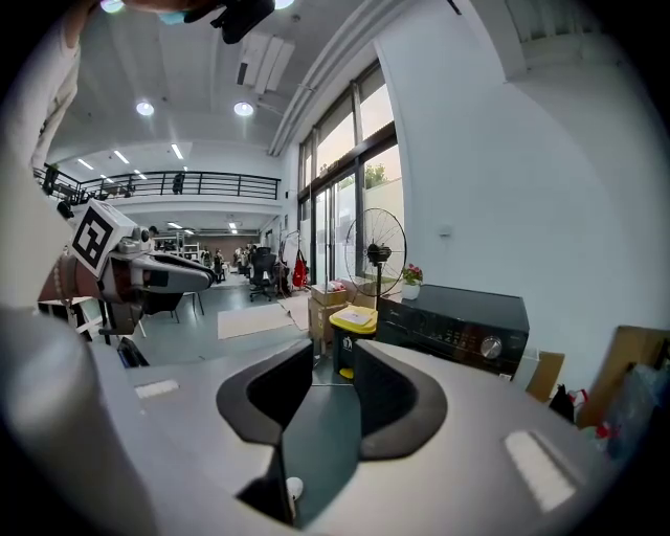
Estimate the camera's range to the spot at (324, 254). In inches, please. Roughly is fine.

The camera is 126 in from the spot at (324, 254).

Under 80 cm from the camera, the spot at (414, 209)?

No.

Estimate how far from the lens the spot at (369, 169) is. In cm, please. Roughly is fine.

Looks like 212 cm.

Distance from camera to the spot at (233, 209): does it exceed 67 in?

Yes.

